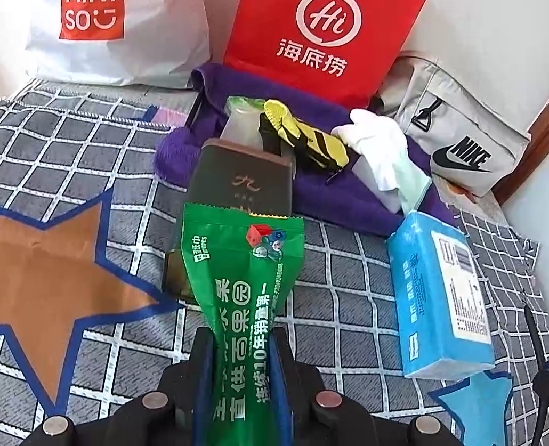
Out of the surface at (294,429) and the surface at (267,374), which one is the farther away? Tell me briefly. Answer: Looks like the surface at (267,374).
Compared with the green snack packet at (245,300), is the brown star at (42,279) farther from the camera? (Y/N) Answer: Y
If I'm looking through this camera, how far away is the dark tin at (245,188)? Round it. Tell me briefly. Answer: 24 cm from the camera.
Pick the nearer of the surface at (393,281) and the surface at (429,331). Tell me briefly. Answer: the surface at (429,331)
is the surface at (240,40) further away than 28 cm from cam
(Y/N) Answer: Y
How far into the scene is the surface at (239,396), counting from the camera? Round it. Tell me briefly. Answer: It's roughly 10 cm from the lens.
How far does the brown star at (42,279) sit from the green snack packet at (245,300)? Round it. Tell me briefly. Answer: About 17 cm, straight-line.
